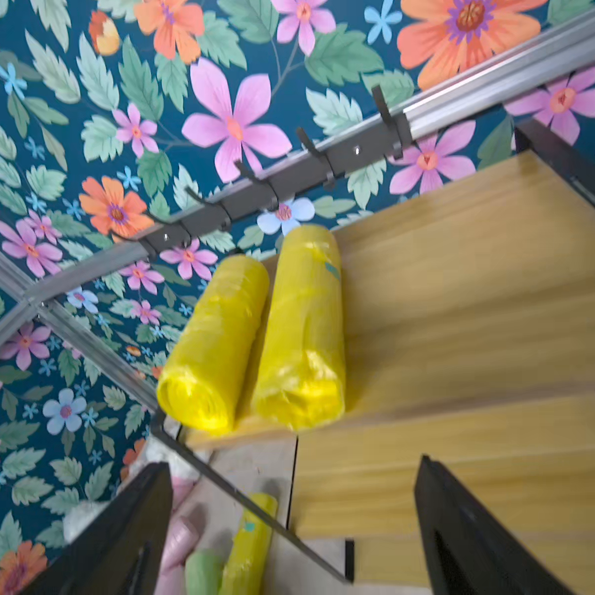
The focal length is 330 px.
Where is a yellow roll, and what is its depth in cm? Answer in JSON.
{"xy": [204, 373], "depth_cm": 19.7}
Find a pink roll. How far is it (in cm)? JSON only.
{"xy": [180, 536], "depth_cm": 54.3}
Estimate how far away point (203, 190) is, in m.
0.461
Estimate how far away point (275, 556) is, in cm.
49.0
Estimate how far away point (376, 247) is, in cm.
28.2
